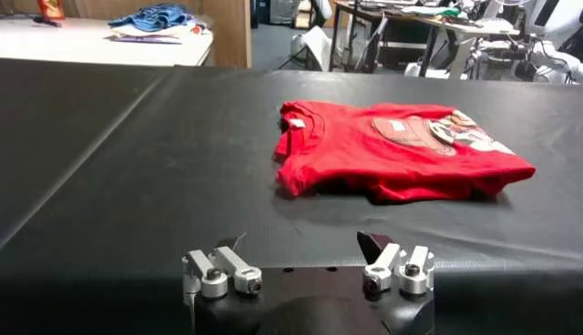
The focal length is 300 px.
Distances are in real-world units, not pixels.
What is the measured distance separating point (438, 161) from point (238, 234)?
243 millimetres

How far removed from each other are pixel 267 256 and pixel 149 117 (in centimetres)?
32.7

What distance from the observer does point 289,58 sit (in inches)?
147.50

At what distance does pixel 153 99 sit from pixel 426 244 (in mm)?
483

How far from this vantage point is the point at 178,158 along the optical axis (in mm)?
376

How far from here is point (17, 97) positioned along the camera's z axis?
1.608 feet

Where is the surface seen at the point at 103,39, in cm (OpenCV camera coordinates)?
(-55.8, -38.1, 87.5)

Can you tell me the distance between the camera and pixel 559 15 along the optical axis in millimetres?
1661

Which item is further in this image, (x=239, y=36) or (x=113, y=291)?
(x=239, y=36)

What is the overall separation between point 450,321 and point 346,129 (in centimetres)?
23.9

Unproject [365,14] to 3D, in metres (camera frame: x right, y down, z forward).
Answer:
(0.548, -1.153, 2.220)

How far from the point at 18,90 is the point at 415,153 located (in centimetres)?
65.3

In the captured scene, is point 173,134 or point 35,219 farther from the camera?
point 173,134

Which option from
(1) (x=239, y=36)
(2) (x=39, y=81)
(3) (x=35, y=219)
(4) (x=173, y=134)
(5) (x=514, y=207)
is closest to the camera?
(3) (x=35, y=219)

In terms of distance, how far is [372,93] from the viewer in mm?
626

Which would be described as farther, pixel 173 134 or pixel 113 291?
pixel 173 134

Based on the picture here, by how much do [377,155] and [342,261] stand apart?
15.0 centimetres

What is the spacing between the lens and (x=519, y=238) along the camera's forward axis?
300mm

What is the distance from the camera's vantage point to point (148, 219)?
285 millimetres

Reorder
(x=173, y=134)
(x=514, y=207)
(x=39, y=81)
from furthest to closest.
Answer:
(x=39, y=81), (x=173, y=134), (x=514, y=207)

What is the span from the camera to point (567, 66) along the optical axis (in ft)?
5.01

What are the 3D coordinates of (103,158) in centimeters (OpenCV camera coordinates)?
(-23.2, -1.2, 36.5)

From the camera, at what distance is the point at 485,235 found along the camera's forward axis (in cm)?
30.0
